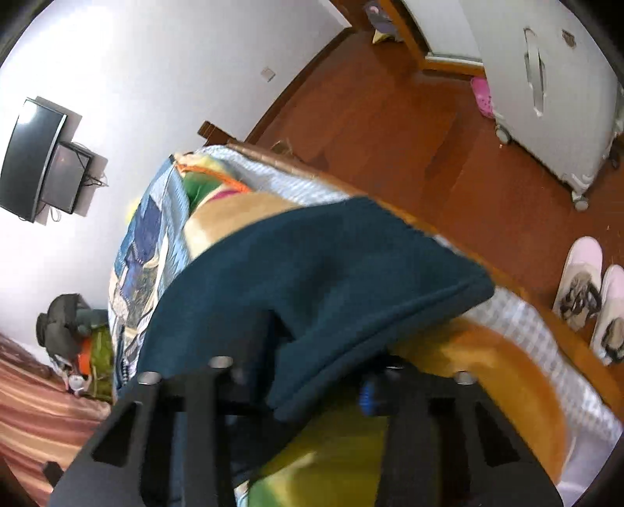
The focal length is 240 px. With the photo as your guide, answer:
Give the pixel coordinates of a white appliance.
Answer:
(546, 86)

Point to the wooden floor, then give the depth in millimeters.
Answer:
[410, 137], 790 millimeters

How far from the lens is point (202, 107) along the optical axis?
4.018 feet

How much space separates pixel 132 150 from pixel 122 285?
0.955 metres

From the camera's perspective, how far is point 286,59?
4.286 feet

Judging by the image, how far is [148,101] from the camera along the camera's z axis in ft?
3.256

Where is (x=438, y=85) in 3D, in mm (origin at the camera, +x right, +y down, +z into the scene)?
(593, -772, 740)

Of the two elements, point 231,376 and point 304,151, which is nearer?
point 231,376

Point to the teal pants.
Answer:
(320, 273)

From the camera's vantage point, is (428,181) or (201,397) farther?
(428,181)

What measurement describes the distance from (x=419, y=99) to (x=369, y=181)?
47.8 cm

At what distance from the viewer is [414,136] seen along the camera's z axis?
0.779 metres

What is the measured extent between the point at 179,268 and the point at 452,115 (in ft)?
3.303

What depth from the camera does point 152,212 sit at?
576 mm

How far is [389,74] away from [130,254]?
1.456 meters

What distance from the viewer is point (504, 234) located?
0.507 metres

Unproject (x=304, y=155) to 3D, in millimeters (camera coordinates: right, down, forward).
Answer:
(-4, -523, 1150)

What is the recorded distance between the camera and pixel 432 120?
2.421 feet

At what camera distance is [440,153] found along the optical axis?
0.693 metres

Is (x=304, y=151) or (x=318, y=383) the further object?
(x=304, y=151)
